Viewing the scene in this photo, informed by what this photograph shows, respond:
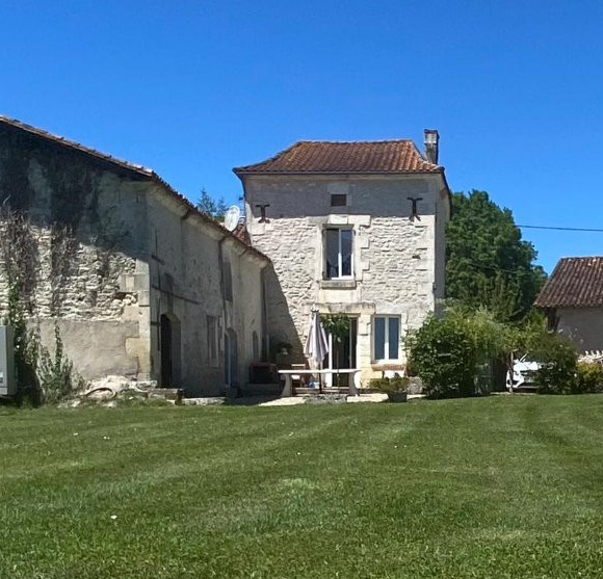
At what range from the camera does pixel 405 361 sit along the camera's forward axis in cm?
2906

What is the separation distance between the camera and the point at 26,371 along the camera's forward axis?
2158cm

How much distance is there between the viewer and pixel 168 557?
510 centimetres

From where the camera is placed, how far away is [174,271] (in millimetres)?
23146

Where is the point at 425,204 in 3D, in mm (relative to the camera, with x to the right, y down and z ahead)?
(3778, -2587, 30664)

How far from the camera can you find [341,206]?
3121cm

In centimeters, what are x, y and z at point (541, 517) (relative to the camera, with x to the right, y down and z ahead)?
(139, 132, 590)

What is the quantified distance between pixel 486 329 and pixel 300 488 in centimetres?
1805

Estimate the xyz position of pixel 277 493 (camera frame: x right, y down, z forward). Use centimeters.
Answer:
(-15, 136, 704)

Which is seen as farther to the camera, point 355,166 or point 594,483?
point 355,166

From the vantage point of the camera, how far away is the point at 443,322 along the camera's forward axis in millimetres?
24103

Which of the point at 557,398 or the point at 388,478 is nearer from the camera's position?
the point at 388,478

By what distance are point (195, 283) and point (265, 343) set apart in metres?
7.49

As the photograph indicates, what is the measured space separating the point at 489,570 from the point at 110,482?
12.9 feet

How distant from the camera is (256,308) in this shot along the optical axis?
1224 inches

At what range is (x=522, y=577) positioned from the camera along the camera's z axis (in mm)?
4513

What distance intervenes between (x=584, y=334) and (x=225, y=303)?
1220 cm

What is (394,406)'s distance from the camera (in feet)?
63.8

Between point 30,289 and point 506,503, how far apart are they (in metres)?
16.9

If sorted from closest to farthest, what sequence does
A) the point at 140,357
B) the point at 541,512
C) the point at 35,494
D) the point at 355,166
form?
1. the point at 541,512
2. the point at 35,494
3. the point at 140,357
4. the point at 355,166

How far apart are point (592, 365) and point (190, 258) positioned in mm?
11103

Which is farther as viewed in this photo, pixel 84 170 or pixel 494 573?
pixel 84 170

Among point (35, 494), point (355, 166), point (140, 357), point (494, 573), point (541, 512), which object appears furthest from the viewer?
point (355, 166)
